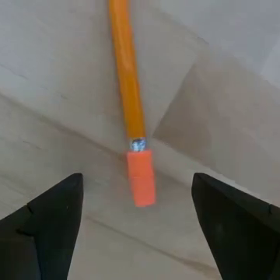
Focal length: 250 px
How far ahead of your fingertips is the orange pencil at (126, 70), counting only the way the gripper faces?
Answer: It's 1.3 centimeters.
